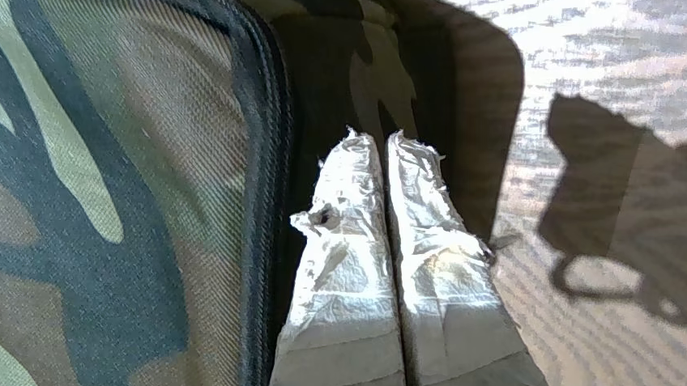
camera depth of the spot at pixel (554, 167):
25 centimetres.
camera range to the spot at pixel (431, 293):
8 centimetres.
distance the spot at pixel (622, 66) to the spot at pixel (198, 358):
21 centimetres.
distance from camera to the spot at pixel (317, 335):
8 centimetres.
the spot at pixel (622, 66) depth:
23 centimetres.
